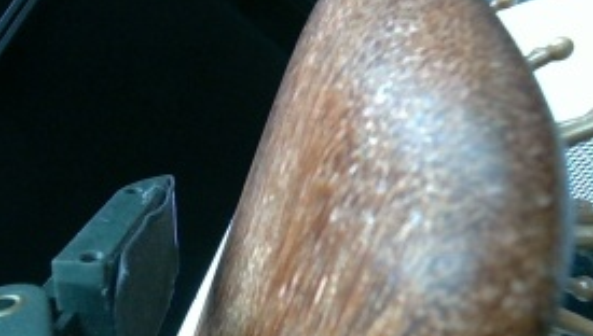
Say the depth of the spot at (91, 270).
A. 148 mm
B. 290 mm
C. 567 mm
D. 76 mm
D
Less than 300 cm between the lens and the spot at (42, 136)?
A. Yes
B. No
A
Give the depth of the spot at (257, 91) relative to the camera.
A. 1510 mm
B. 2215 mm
A
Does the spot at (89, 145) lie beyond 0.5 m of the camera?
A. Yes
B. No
A
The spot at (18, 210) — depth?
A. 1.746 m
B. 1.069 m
B
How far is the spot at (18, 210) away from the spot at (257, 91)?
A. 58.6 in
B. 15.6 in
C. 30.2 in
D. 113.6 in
C
